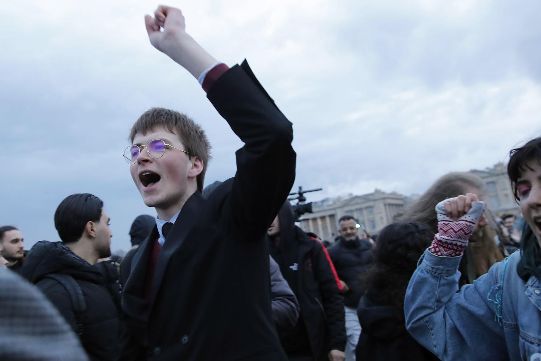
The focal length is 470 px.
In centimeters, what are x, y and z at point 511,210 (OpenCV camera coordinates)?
(3526, 438, 7071)

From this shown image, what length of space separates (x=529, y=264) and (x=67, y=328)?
5.31 ft

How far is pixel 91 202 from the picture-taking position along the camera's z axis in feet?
10.8

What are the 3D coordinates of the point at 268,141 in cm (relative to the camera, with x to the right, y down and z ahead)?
(-1, -11, 138)

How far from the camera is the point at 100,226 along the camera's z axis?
3.32m

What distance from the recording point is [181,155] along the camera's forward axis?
1.93 metres

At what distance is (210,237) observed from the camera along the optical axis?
162cm

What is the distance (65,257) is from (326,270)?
2.43 metres

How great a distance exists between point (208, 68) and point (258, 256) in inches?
26.1

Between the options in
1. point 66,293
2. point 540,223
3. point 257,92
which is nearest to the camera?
point 257,92

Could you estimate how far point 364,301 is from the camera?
2.92 metres

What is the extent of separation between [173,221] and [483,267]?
199 centimetres

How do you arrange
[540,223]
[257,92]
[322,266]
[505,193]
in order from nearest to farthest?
1. [257,92]
2. [540,223]
3. [322,266]
4. [505,193]

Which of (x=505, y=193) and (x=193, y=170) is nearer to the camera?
(x=193, y=170)

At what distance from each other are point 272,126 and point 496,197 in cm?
8487

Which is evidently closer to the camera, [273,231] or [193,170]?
[193,170]

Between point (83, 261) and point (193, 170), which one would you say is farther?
point (83, 261)

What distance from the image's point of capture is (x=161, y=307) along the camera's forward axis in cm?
163

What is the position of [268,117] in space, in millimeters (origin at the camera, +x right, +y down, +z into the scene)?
(-7, -186, 1402)

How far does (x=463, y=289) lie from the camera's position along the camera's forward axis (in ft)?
6.38

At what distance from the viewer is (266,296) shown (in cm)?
168

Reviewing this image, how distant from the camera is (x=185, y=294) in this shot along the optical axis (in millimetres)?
1561

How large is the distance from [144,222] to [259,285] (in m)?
3.80
